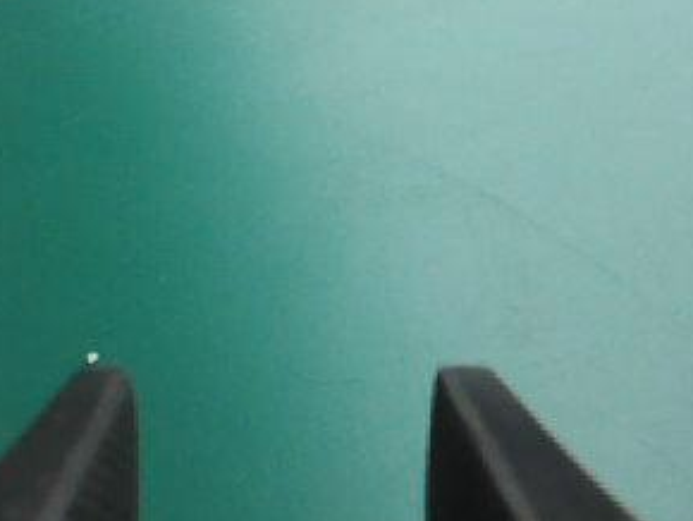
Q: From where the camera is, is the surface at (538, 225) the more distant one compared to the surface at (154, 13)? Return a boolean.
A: False
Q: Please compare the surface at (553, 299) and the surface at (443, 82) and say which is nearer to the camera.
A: surface at (553, 299)
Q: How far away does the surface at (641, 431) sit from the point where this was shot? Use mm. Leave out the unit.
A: 401
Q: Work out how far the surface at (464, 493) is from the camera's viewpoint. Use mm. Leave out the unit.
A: 103
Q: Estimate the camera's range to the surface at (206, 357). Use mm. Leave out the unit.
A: 450
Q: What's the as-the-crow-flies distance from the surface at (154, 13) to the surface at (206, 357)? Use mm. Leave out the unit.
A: 219
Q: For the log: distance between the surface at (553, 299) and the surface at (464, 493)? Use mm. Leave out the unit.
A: 342
